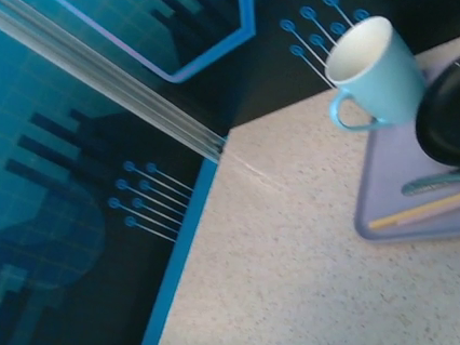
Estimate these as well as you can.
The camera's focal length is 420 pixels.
Is the pale-blue mug at column 371, row 66 narrow enough for a parallel gripper with a 20 centimetres stroke? Return a boolean. -> True
Is it left or right that the pale-blue mug at column 371, row 66 needs to move in order to be horizontally centred in the image? -> Left
